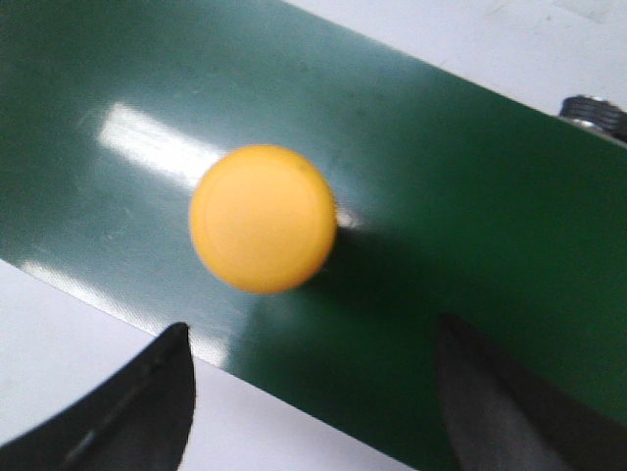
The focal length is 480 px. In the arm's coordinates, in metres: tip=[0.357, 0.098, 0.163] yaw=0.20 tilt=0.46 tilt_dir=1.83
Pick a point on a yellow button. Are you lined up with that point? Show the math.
Yellow button: pixel (262, 211)
Going straight down, the gripper lands at: (327, 323)
Gap right in the picture ≈ -0.012 m
Gap up in the picture ≈ 0.035 m
Picture right, in the arm's axes = (cos(yaw), sin(yaw)) = (cos(0.20), sin(0.20)) = (0.980, 0.199)
Picture up, in the arm's axes = (-sin(yaw), cos(yaw)) = (-0.199, 0.980)
Move = gap right × picture right + gap up × picture up = -0.012 × (0.980, 0.199) + 0.035 × (-0.199, 0.980) = (-0.019, 0.032) m
Goal = tip + move = (0.357, 0.098) + (-0.019, 0.032) = (0.338, 0.130) m
Length of the move = √((-0.019)² + 0.032²) = 0.037 m
Lined up (within 0.02 m)? 0.037 ≥ 0.02, so no
